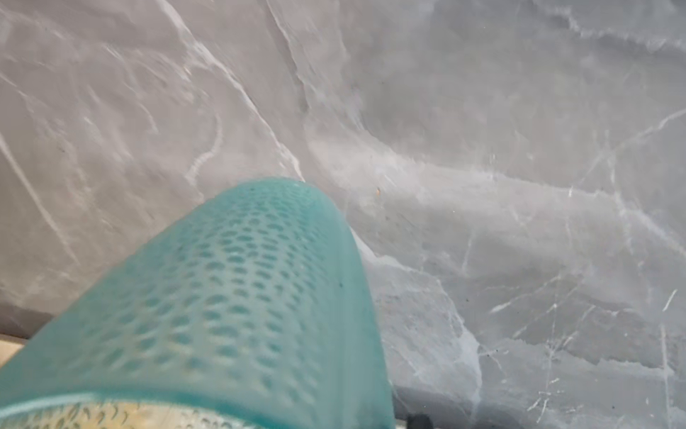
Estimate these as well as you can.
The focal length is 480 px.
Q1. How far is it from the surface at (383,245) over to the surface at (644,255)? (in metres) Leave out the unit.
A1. 0.136

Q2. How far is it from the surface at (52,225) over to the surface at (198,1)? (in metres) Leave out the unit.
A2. 0.151

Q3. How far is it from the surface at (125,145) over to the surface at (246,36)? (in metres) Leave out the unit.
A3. 0.093

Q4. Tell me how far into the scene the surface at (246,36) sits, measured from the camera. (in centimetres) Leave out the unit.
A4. 27.2

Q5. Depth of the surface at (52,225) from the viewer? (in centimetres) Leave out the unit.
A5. 30.8

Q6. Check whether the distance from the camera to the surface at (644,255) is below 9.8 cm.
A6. nope

